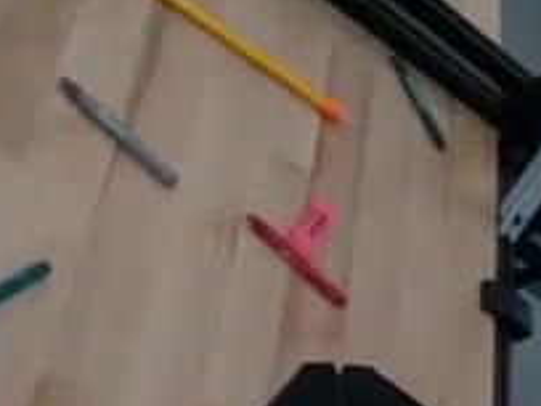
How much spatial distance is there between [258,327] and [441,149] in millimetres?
273

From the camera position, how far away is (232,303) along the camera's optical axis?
0.510m

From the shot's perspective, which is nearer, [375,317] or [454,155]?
[375,317]

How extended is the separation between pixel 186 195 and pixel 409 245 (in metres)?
0.198

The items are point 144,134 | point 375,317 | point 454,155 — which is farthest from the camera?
point 454,155

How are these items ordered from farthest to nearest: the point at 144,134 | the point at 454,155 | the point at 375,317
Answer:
the point at 454,155 > the point at 375,317 > the point at 144,134

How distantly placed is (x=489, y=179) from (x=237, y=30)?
0.268 m

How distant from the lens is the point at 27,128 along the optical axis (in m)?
0.469

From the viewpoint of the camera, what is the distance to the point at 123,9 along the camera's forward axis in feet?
1.798

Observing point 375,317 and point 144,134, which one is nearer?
point 144,134

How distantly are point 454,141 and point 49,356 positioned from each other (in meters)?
0.423

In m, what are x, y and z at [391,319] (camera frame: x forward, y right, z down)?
(0.595, 0.084, 0.082)

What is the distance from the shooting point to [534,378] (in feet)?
7.041

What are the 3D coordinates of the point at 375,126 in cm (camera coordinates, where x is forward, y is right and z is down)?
(66.7, 8.0, -5.8)

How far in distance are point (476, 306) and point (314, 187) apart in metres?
0.171

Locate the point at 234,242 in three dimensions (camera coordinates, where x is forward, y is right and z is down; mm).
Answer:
(531, -22, 25)

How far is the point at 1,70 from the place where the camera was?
1.550 ft

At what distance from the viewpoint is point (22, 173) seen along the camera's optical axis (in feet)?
1.494

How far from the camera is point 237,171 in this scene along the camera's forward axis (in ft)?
1.823

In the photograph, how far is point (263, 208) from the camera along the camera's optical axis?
0.557 metres

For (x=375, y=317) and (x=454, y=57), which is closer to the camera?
(x=375, y=317)

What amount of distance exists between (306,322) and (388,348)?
7.4cm

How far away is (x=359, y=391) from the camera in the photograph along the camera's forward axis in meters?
0.096
